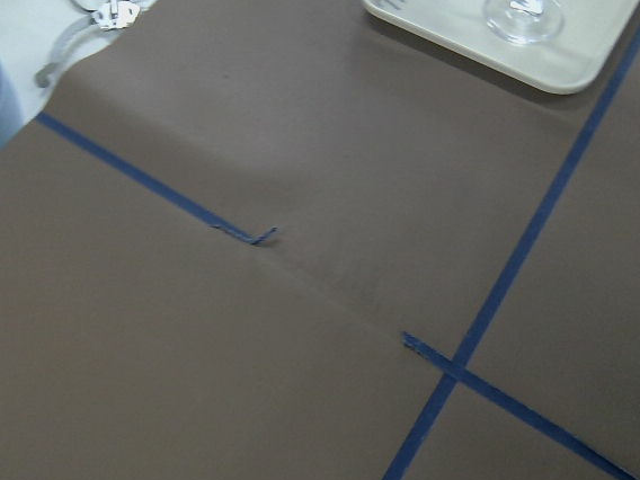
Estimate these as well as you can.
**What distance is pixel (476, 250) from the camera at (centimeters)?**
35.6

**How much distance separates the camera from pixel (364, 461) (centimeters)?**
29.8

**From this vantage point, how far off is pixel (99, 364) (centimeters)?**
32.9

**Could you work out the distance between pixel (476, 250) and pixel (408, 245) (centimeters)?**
4.6

